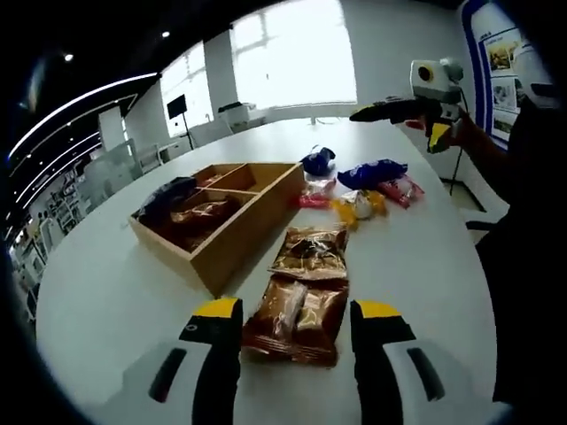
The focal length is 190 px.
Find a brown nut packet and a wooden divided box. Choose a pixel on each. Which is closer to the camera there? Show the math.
Brown nut packet: pixel (312, 251), depth ≈ 15.8 cm
Wooden divided box: pixel (267, 189), depth ≈ 19.4 cm
Compare the depths: 15.8 < 19.4
Closer: brown nut packet
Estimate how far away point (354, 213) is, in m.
0.196
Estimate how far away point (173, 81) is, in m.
2.541
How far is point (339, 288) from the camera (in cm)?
12.8
